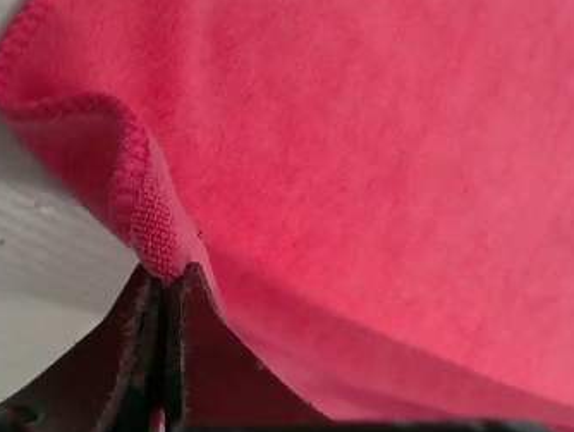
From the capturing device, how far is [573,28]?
29.5cm

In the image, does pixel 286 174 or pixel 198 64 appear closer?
pixel 198 64

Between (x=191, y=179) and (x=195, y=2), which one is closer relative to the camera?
(x=195, y=2)

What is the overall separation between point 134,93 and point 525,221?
0.770 ft

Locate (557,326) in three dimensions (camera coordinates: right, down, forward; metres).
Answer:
(0.164, 0.066, 0.436)

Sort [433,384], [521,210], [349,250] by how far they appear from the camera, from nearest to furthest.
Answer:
[349,250] < [521,210] < [433,384]

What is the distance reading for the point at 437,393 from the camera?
374 mm

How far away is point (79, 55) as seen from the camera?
16.2 centimetres

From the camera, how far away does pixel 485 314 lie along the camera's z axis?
0.367 meters

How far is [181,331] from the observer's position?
3.96 inches

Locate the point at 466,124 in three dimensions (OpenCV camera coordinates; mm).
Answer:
(72, -37, 278)

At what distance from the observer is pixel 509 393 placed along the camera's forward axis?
43.7 cm

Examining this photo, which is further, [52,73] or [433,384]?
[433,384]

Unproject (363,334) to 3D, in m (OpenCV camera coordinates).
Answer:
(0.032, 0.051, 0.304)

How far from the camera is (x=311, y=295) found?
0.879 ft

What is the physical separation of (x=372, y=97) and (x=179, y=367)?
165 millimetres

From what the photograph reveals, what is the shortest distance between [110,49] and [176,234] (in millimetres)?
57

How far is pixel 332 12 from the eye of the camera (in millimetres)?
207

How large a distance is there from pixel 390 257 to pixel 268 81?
4.46 inches

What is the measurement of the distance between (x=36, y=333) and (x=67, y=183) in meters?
0.052

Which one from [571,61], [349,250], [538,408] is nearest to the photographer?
[349,250]

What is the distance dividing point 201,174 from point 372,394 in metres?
0.171

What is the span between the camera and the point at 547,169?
0.337 metres
